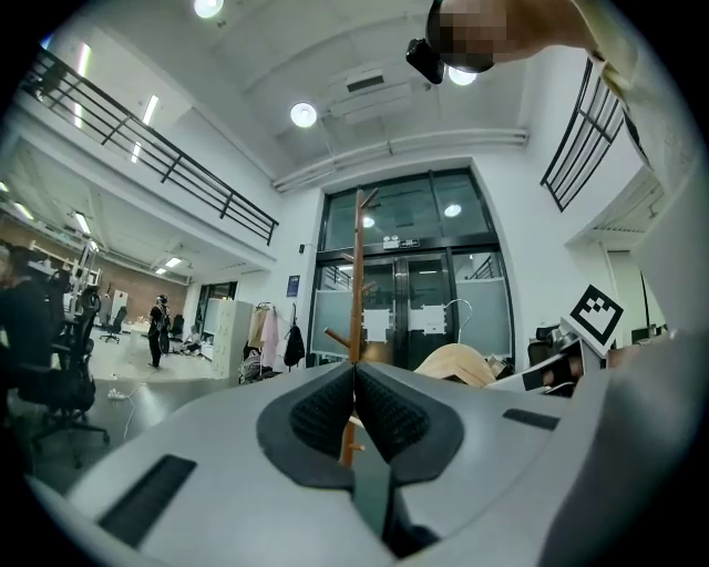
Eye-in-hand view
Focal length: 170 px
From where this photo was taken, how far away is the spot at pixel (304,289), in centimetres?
333 cm.
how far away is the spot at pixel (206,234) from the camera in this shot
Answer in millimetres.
The depth is 2405 mm.
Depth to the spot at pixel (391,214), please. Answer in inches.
That's 139 in.
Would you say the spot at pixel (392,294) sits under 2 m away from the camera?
No.
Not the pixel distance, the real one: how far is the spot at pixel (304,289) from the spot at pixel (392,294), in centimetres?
Somewhere around 176 cm.
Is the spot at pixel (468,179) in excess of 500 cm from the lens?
No.
